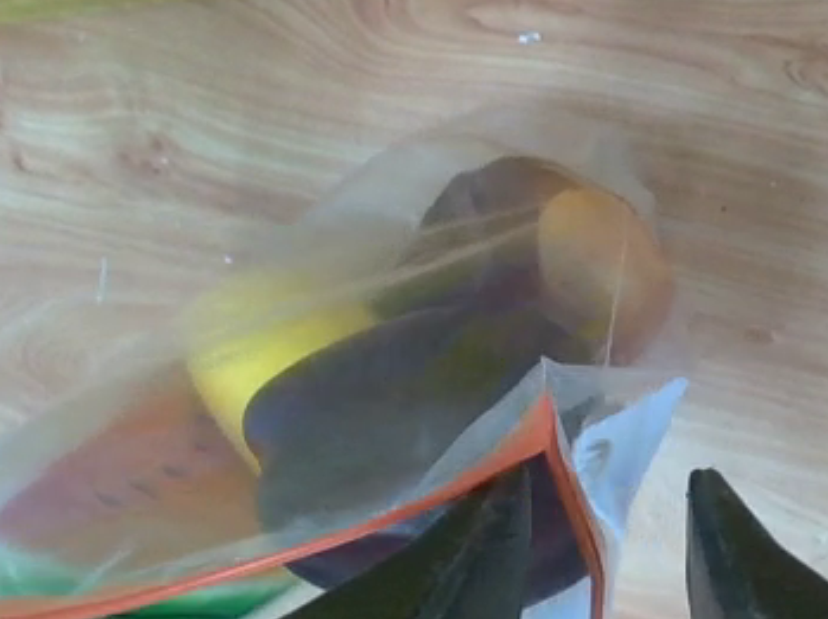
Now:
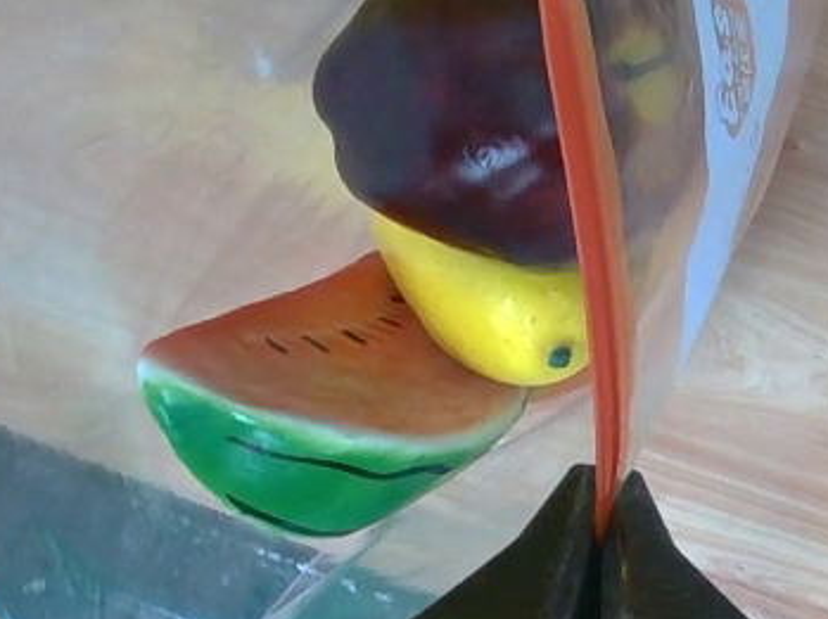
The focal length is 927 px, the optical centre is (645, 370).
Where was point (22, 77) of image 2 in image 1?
[68, 321]
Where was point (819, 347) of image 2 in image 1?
[815, 530]
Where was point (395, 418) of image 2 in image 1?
out of view
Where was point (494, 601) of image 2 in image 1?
on the gripper
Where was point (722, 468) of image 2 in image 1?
out of view
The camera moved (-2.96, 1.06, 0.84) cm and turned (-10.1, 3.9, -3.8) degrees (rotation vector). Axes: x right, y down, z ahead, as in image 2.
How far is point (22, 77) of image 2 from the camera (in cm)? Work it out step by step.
Same point in image 1: (68, 321)
Lens distortion: too large to triangulate
Depth ≈ 39.8 cm
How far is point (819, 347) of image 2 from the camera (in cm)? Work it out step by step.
Same point in image 1: (815, 530)
Lens distortion: small
Without the rotation = (815, 530) rotated by (10.1, -3.9, 3.8) degrees = (743, 373)
Parallax in x = 743 − 819 = -76 px
Pixels from centre = 743 − 645 = 98 px
Depth = (focal length × move right − pixels from centre × move ahead) ÷ parallax = (927 × (-2.96) − 98 × 0.84) ÷ (-76) = (-2743.92 − 82.32) ÷ (-76) = -2826.24 ÷ (-76) = 37.2 cm
